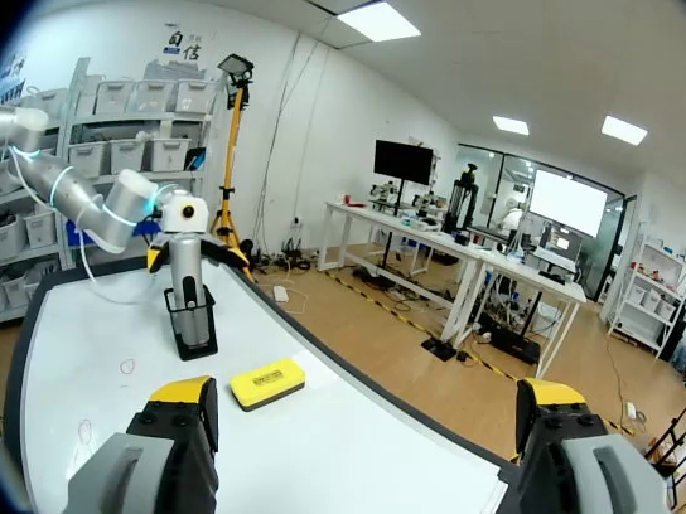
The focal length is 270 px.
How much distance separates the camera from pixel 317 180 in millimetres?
3185

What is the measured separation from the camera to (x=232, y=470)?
20.9 centimetres

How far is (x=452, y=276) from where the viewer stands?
3.54 metres

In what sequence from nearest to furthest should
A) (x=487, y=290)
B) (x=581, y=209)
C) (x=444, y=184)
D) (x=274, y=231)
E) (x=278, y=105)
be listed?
1. (x=581, y=209)
2. (x=487, y=290)
3. (x=278, y=105)
4. (x=274, y=231)
5. (x=444, y=184)

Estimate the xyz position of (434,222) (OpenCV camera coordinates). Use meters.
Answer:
(0.768, -0.299, 2.145)

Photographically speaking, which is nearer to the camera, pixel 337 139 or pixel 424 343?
pixel 424 343

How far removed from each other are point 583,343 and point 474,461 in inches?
124.13

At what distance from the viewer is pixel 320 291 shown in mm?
2411

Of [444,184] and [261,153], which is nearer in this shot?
[261,153]

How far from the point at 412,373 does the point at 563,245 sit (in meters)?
1.49

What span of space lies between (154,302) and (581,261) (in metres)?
6.40

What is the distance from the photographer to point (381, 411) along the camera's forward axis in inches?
13.29

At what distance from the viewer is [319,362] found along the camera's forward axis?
1.406 feet

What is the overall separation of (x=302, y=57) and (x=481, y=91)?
2.42m

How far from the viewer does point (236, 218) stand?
2623 millimetres

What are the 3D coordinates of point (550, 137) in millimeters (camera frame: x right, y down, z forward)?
(3549, -2167, 3247)

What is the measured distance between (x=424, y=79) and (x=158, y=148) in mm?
3458

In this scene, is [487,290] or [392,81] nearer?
[487,290]

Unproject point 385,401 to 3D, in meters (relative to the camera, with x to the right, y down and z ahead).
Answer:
(0.061, 0.219, 0.358)

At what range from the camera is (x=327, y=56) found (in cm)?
257.5

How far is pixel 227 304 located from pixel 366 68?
3.72 metres

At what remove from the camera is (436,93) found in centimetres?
347.8

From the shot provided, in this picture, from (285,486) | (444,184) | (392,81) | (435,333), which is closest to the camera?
(285,486)
